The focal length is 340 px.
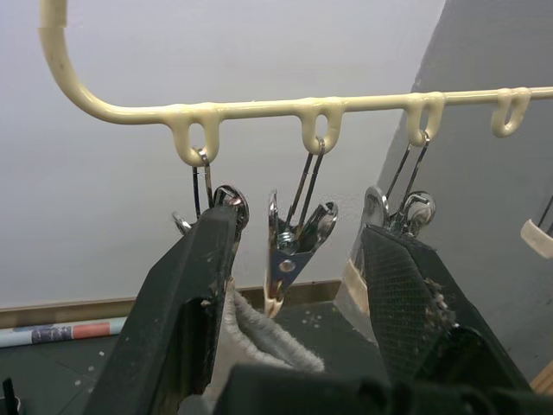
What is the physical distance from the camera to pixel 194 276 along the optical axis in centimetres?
6.8

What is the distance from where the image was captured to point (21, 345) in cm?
72.2

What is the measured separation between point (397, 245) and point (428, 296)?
0.059ft

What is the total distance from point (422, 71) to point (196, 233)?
0.820m

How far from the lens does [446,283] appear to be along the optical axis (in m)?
0.070

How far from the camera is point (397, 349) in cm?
7.5

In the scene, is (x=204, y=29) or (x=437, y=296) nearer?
(x=437, y=296)

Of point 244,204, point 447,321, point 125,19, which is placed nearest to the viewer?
point 447,321

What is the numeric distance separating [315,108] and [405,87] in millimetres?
706

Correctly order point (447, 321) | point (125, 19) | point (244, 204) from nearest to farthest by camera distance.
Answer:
point (447, 321) → point (244, 204) → point (125, 19)

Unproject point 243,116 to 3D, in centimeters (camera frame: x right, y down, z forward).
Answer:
(-1.5, -4.2, 15.5)

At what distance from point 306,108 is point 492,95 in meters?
0.109

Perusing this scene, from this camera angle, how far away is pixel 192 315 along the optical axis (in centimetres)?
6.3

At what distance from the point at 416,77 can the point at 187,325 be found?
0.843m

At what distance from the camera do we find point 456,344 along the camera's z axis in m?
0.063

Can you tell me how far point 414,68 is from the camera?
75.5cm

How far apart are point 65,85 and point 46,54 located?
0.011m

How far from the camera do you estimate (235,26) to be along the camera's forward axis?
598 millimetres

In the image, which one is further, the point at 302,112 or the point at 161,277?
the point at 302,112

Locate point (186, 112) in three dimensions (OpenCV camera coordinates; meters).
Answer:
(-0.036, -0.038, 0.135)

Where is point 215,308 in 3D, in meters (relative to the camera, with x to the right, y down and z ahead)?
(-0.011, 0.019, 0.063)

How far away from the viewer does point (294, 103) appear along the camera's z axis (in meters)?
0.160

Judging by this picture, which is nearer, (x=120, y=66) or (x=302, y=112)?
(x=302, y=112)
